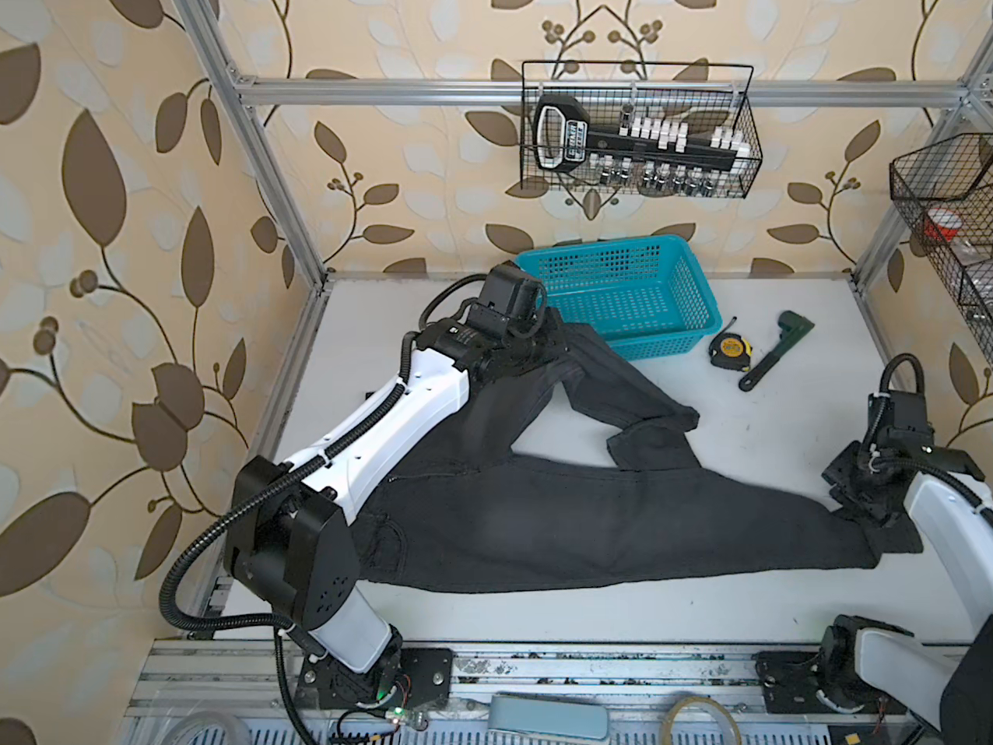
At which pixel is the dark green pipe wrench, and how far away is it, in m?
(792, 325), 1.128 m
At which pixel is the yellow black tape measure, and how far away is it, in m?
(730, 350), 1.072 m
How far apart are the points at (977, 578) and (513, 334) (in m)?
0.489
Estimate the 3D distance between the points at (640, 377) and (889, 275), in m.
0.697
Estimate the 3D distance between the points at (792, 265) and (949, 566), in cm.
83.2
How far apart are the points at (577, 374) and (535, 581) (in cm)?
30.5
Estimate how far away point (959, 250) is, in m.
0.838
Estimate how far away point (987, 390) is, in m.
0.926
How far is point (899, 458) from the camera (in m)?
0.612
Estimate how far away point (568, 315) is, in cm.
116.6
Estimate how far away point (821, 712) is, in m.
0.729
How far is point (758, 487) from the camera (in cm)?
91.8
